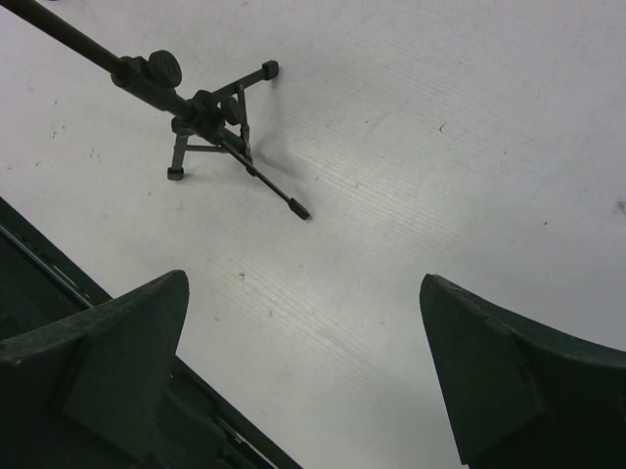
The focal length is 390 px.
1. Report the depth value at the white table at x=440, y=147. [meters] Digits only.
0.326
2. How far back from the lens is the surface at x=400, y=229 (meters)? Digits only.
0.329
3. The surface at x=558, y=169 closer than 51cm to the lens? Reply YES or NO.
YES
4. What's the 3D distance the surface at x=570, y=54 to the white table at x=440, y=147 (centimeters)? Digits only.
12.1
